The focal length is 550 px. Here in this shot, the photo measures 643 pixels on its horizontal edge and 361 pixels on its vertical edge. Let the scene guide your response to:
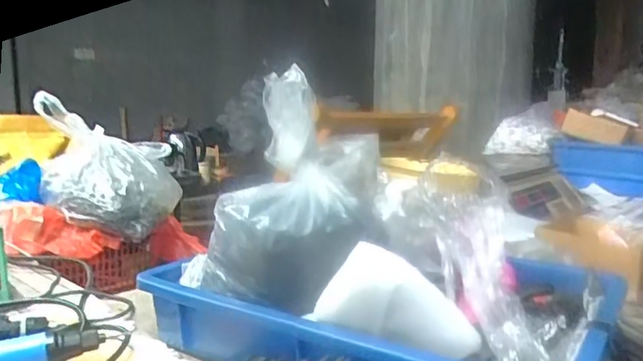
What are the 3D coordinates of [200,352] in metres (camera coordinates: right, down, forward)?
(-0.122, 0.174, 0.553)

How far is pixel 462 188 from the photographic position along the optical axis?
0.47m

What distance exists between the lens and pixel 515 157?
1502 millimetres

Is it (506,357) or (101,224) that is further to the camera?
(101,224)

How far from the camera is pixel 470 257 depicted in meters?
0.45

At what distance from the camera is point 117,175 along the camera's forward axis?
92.7 cm

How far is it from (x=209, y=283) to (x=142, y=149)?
546mm

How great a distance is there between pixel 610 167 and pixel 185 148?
155.0 centimetres

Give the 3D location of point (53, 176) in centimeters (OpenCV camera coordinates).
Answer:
(-45.5, -0.7, 92.9)

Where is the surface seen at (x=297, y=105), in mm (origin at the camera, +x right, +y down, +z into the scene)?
(-23, -72, 527)

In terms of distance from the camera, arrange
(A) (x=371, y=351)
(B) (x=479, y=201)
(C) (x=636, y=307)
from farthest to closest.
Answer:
(C) (x=636, y=307) > (B) (x=479, y=201) > (A) (x=371, y=351)

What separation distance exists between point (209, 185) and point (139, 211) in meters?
1.36

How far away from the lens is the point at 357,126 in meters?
1.21

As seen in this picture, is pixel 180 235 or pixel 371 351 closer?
pixel 371 351

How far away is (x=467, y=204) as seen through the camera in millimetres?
461

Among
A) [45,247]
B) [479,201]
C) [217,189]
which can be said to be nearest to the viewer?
[479,201]

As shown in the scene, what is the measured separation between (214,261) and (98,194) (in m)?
0.46

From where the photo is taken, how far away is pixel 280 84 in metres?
0.52

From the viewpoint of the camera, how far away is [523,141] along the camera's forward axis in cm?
150.0

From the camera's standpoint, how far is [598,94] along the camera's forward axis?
2.04 metres

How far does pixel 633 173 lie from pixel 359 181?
0.82 metres

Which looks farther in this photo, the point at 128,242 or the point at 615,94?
the point at 615,94

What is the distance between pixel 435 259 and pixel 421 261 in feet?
0.06
